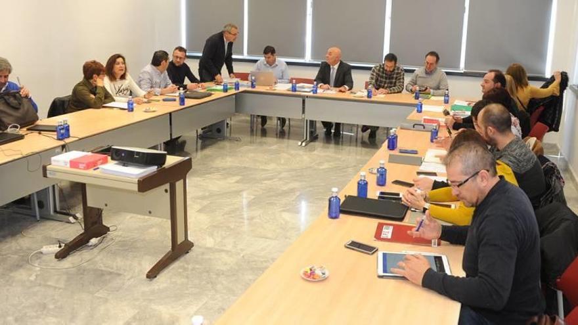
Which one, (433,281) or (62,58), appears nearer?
(433,281)

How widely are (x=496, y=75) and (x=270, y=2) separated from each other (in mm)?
5011

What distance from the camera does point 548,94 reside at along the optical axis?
6.42m

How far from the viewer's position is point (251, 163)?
665cm

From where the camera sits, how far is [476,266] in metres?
2.14

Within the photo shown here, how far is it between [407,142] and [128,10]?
19.0 ft

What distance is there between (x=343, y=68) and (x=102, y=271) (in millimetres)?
5277

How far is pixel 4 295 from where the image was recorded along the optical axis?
3.49m

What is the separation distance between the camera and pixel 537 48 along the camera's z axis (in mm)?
8406

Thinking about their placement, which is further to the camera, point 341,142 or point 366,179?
point 341,142

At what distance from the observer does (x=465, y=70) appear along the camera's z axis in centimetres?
884

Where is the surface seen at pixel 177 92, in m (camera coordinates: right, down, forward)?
(-1.44, -0.90, 7.28)

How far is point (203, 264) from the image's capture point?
156 inches

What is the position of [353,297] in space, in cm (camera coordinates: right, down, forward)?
(24, 51, 213)

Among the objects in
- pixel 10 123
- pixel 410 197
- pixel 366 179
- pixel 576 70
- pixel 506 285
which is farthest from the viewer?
pixel 576 70

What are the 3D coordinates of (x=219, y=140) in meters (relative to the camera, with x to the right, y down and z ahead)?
(-0.97, -0.31, 7.82)

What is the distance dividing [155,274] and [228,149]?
368 centimetres

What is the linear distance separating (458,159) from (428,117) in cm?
378

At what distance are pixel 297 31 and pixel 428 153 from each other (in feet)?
19.0

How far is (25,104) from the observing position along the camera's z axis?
4.86 m

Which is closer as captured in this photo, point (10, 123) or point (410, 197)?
point (410, 197)

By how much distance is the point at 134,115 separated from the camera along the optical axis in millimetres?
5746

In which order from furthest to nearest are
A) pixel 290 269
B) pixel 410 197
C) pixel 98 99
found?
1. pixel 98 99
2. pixel 410 197
3. pixel 290 269
